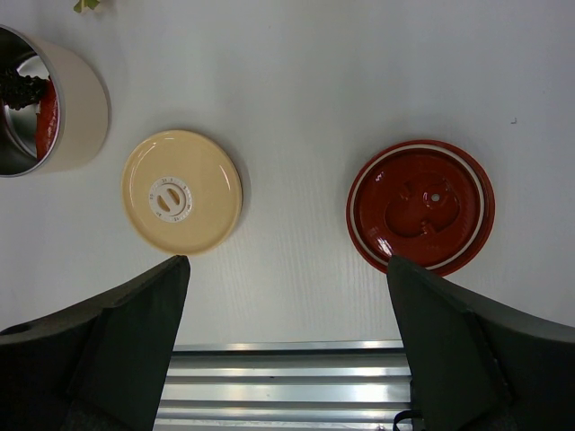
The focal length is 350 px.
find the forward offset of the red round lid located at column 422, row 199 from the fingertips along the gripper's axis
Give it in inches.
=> 4.7
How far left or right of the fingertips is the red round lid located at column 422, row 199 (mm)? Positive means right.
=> 112
